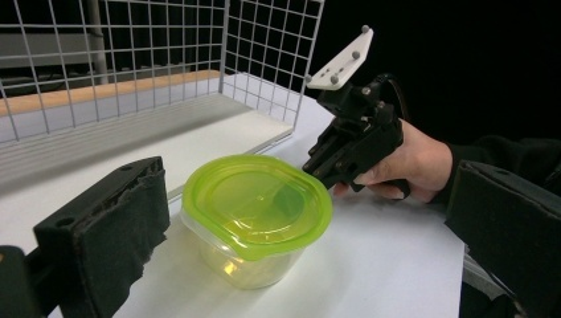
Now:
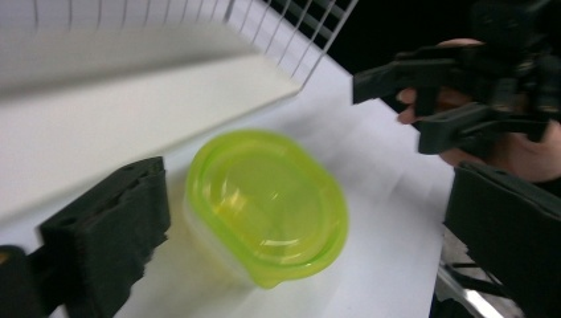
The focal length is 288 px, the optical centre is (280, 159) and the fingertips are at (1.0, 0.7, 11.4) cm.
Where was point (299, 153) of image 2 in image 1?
[281, 164]
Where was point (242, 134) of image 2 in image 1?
[227, 160]
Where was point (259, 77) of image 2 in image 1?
[253, 127]
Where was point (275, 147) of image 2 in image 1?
[258, 164]
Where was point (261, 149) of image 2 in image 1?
[245, 168]
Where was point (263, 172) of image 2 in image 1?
[252, 185]
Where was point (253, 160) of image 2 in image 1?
[241, 178]
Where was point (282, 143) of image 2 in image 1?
[264, 160]
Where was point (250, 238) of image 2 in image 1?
[242, 233]
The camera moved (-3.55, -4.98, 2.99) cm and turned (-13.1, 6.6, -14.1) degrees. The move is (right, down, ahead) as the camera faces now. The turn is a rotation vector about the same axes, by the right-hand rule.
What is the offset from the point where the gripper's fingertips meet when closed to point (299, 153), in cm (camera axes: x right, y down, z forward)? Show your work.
In image 1: (281, 164)
Lens distortion: small
With the camera's turn undone = (281, 164) rotated by (13.1, -6.6, 14.1) degrees = (255, 94)
Shift in y = 94 - 153 = -59 px
Pixels from centre = 94 - 159 = -65 px
Depth = (focal length × move down - pixels from centre × move ahead) / shift = (288 × (-4.98) - (-65) × 2.99) / (-59) = (-1434.24 - (-194.35)) / (-59) = -1239.89 / (-59) = 21.0 cm
Right of the camera = (x - centre x) × depth / focal length = (299 - 280) × 21.0 / 288 = 1.4 cm
Down from the camera = (y - centre y) × depth / focal length = (153 - 159) × 21.0 / 288 = -0.4 cm
From the fingertips = (right, down, depth) - fingertips = (1.4, -0.4, 21.0) - (1.0, 0.7, 11.4) = (0.4, -1.1, 9.6) cm
Between the fingers? no
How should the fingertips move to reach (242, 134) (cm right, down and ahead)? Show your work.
In image 1: (227, 160)
Lens distortion: small
With the camera's turn undone = (227, 160) rotated by (13.1, -6.6, 14.1) degrees = (200, 74)
Shift in y = 74 - 134 = -60 px
Pixels from centre = 74 - 159 = -85 px
Depth = (focal length × move down - pixels from centre × move ahead) / shift = (288 × (-4.98) - (-85) × 2.99) / (-60) = (-1434.24 - (-254.15)) / (-60) = -1180.09 / (-60) = 19.7 cm
Right of the camera = (x - centre x) × depth / focal length = (242 - 280) × 19.7 / 288 = -2.6 cm
Down from the camera = (y - centre y) × depth / focal length = (134 - 159) × 19.7 / 288 = -1.7 cm
From the fingertips = (right, down, depth) - fingertips = (-2.6, -1.7, 19.7) - (1.0, 0.7, 11.4) = (-3.6, -2.4, 8.3) cm
Between the fingers? no
